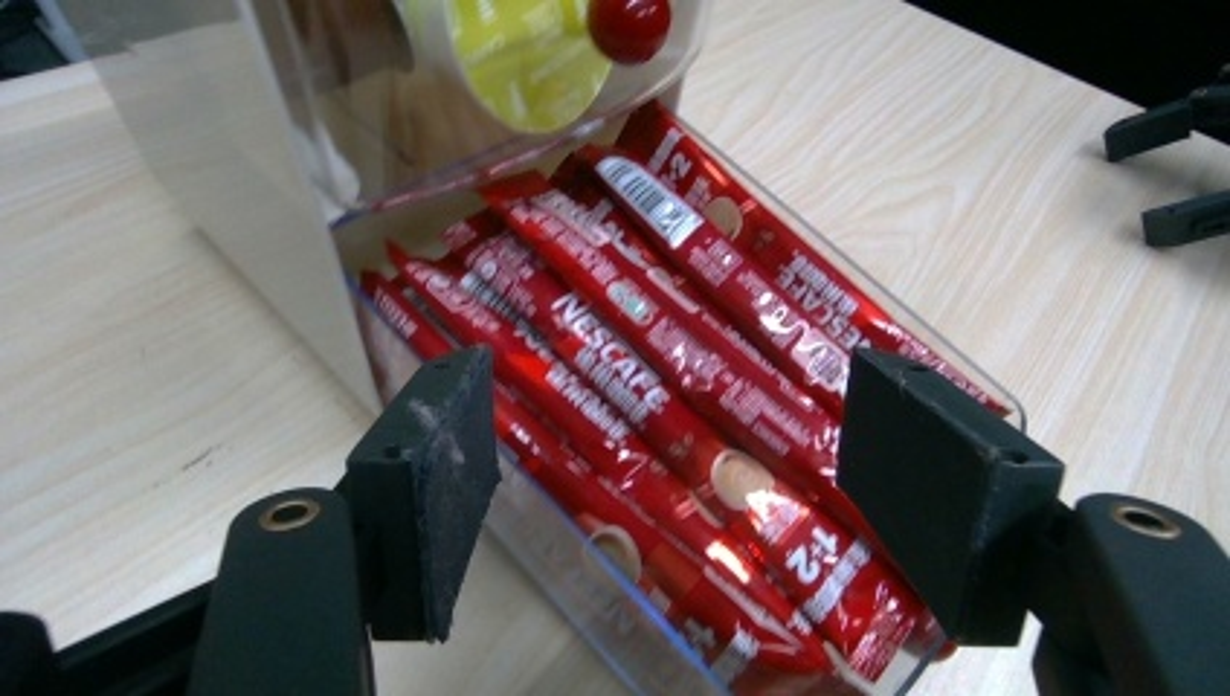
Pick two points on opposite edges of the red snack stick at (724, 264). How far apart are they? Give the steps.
True span ~ 1.5 cm
Edge pixels: (704, 286), (738, 250)
Span in the image = sqrt((738 - 704)**2 + (286 - 250)**2) = 50 px
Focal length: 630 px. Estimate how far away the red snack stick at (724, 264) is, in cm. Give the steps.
Depth = focal length * true span / span in the image = 630 * 1.5 / 50 = 18.9 cm
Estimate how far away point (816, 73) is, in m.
0.41
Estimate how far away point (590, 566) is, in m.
0.14
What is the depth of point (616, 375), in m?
0.16
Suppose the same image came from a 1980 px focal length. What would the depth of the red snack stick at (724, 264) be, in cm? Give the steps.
Depth = focal length * true span / span in the image = 1980 * 1.5 / 50 = 59.4 cm
